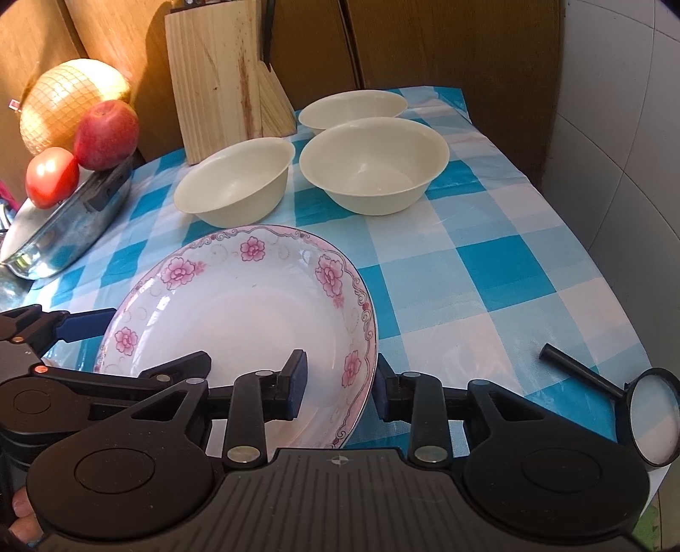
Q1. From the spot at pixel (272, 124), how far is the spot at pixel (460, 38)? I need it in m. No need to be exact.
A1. I'd say 0.31 m.

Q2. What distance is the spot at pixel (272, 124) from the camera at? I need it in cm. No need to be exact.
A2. That's 36 cm.

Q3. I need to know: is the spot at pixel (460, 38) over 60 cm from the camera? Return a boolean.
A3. false

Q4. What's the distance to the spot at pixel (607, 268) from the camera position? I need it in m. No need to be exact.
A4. About 0.41 m from the camera.

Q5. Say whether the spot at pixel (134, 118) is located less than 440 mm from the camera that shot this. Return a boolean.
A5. true

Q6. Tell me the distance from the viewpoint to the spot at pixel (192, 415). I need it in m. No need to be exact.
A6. About 0.07 m from the camera.

